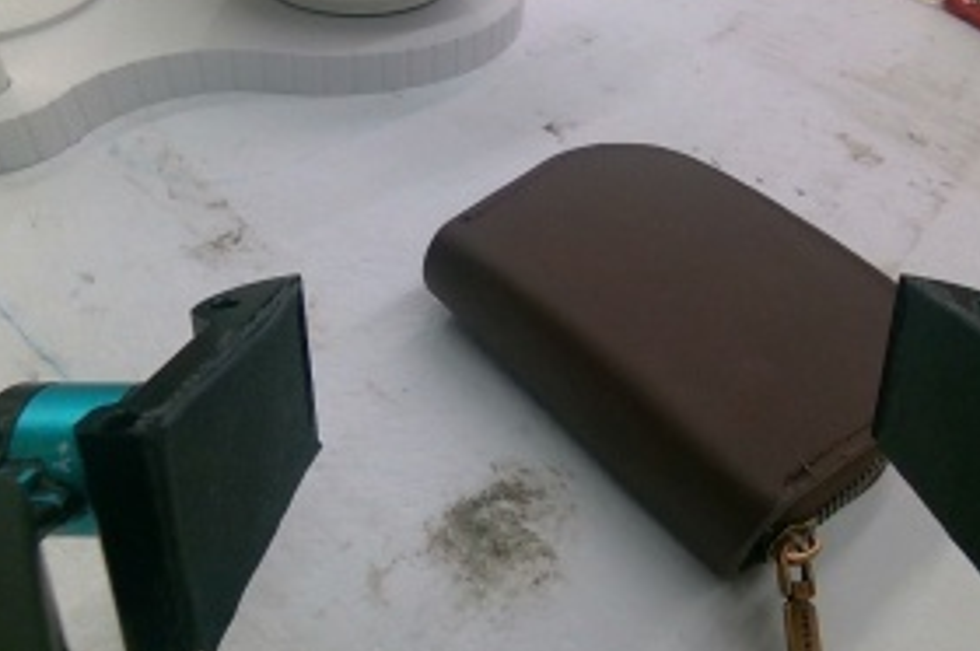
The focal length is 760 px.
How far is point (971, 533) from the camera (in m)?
0.087
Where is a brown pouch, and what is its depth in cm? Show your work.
Position in the image: (666, 302)
Opposite edges: (539, 166), (861, 488)
Size in pixels = √((861 − 539)² + (488 − 166)²) = 455 px
Real size ≈ 11.0 cm
Distance from the camera = focal length × real size / size in pixels = 760 × 11.0 / 455 = 18.4 cm
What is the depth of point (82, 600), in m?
0.127
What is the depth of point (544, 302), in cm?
16.9
